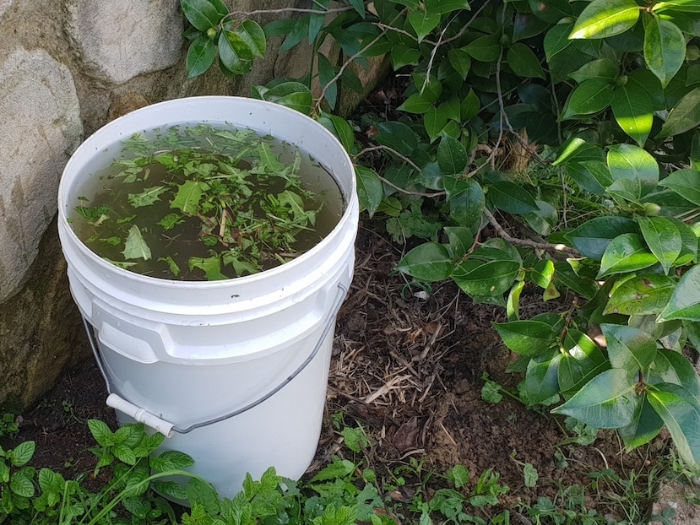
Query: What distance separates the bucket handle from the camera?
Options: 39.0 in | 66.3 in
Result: 39.0 in
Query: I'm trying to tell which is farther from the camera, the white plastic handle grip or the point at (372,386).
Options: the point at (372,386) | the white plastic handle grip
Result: the point at (372,386)
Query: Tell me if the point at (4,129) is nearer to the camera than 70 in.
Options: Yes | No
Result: Yes
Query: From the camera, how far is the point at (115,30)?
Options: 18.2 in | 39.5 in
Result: 39.5 in
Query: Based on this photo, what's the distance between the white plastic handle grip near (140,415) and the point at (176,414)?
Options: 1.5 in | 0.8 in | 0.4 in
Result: 1.5 in
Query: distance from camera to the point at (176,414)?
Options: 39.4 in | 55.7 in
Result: 39.4 in
